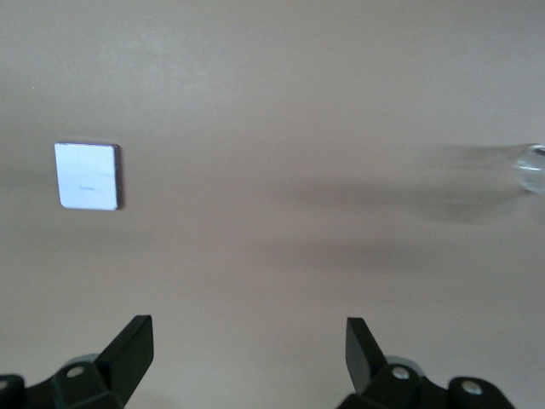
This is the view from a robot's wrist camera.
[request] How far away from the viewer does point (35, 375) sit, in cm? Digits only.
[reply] 52.5
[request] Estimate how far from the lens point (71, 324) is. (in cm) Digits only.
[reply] 49.9
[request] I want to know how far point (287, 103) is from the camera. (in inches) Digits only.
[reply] 16.1
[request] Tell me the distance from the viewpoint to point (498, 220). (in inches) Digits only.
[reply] 17.4
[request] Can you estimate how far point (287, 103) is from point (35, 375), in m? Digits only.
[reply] 0.577
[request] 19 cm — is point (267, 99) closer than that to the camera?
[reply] No.
